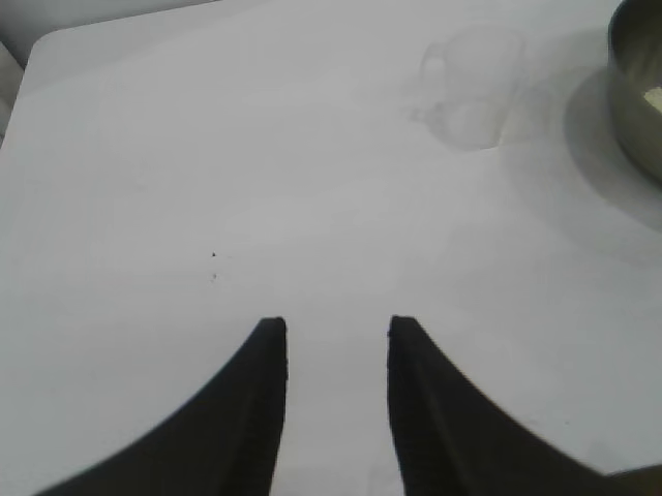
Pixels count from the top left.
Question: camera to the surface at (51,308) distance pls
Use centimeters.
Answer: 39.1 centimeters.

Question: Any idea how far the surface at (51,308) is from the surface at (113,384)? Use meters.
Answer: 0.084 meters.

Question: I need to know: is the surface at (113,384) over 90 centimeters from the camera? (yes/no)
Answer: No.

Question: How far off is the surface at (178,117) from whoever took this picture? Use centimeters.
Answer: 49.7 centimeters.

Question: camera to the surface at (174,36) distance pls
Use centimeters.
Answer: 56.7 centimeters.

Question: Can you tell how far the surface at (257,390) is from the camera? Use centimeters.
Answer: 8.8 centimeters.

